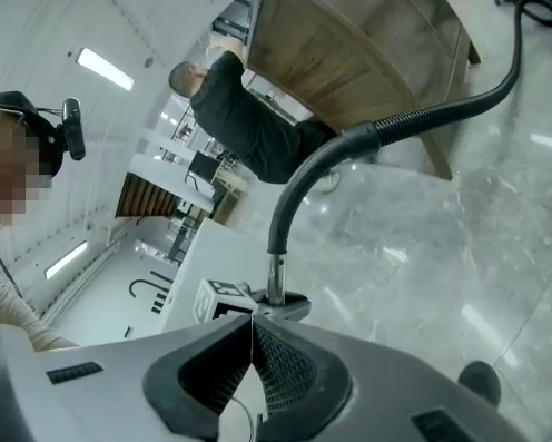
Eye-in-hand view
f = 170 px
Quick one: depth of the spot at pixel (108,180)?
1: 12.5 feet
2: 8.4 feet
3: 5.7 feet
4: 18.5 feet
2
Let me know the depth of the spot at pixel (121,253).
1: 8.0 feet
2: 5.3 feet
3: 12.1 feet
3
Tell me whether the spot at pixel (185,290) is closer to the camera than the spot at pixel (181,232).
1: Yes
2: No
1
What depth would a depth sensor at the camera report for the spot at pixel (238,129)?
1: 1.5 feet
2: 1.0 feet
3: 2.4 feet
4: 0.6 feet
3
Can you see whether the spot at pixel (315,234) or the spot at pixel (135,324) is farther from the camera?
1: the spot at pixel (315,234)
2: the spot at pixel (135,324)
2
